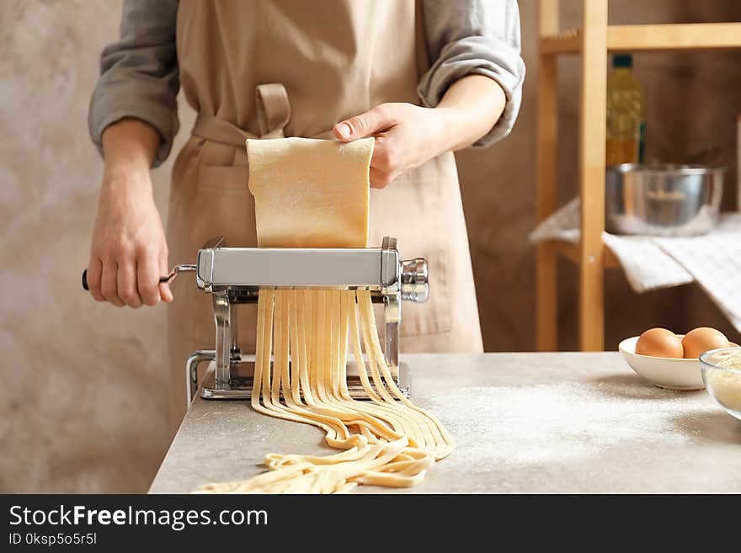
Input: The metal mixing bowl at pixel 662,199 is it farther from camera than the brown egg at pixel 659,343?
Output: Yes
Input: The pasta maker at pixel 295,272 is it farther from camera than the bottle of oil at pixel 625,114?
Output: No
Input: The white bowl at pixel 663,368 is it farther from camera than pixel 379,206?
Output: No
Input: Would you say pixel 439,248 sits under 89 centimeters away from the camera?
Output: No
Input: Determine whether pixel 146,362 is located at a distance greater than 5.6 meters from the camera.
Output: No
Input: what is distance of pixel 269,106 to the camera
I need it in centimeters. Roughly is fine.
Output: Roughly 184 centimeters
